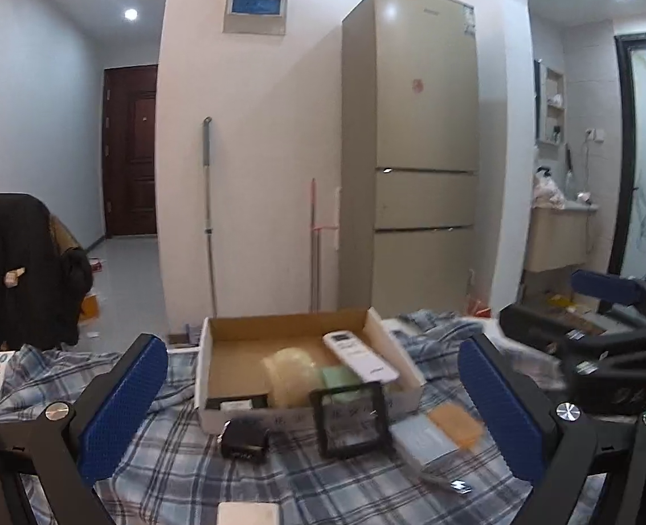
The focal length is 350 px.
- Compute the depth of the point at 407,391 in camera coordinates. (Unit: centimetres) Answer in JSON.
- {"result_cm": 34.9}
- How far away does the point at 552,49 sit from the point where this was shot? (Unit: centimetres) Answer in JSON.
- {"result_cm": 196.0}
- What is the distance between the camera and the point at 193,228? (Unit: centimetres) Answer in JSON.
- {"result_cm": 165.5}
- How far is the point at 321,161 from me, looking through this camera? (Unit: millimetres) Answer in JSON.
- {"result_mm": 1736}
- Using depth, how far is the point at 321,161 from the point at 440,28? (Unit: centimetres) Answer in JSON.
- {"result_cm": 88.8}
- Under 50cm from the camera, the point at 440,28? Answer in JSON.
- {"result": false}
